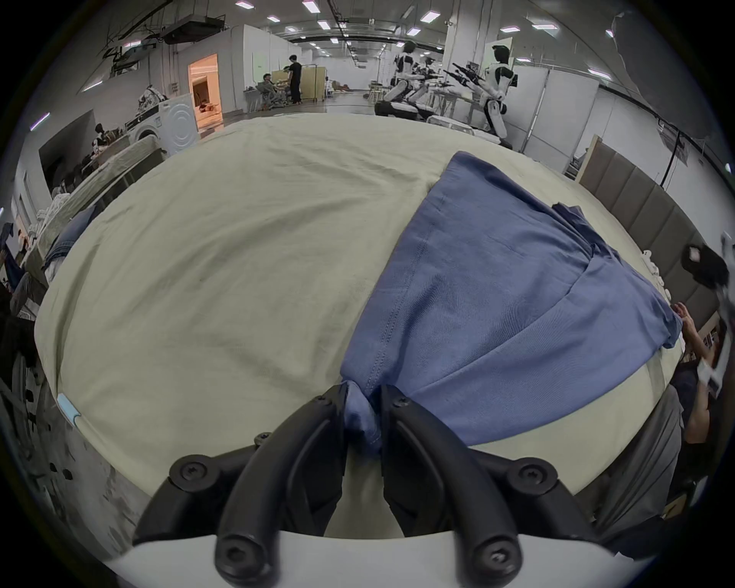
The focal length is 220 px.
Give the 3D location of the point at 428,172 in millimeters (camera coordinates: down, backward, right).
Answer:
(-185, -285, 91)

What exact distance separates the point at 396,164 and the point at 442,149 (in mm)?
217

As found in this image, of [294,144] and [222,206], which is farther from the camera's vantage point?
[294,144]

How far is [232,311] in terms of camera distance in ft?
0.426

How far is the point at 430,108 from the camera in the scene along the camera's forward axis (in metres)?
3.395

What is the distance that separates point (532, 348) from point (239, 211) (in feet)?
1.019

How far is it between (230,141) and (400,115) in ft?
11.440

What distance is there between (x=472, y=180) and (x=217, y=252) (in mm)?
343

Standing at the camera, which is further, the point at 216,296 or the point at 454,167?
the point at 454,167

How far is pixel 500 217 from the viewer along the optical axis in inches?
9.54

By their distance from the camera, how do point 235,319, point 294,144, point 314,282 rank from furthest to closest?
point 294,144, point 314,282, point 235,319

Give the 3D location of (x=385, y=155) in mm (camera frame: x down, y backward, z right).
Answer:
(-233, -315, 30)

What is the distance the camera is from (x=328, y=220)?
0.191 meters

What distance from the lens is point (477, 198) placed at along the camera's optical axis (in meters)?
0.246

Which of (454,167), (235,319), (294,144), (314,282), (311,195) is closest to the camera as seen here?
(235,319)

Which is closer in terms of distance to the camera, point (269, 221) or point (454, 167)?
point (269, 221)

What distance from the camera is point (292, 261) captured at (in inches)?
6.22

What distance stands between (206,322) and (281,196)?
0.156 meters

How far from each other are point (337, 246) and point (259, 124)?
2.656ft

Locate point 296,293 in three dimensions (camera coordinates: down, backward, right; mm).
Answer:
(-1, -144, -49)

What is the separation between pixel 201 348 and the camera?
112mm

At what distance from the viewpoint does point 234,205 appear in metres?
0.198

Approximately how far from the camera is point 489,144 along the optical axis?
0.667 metres
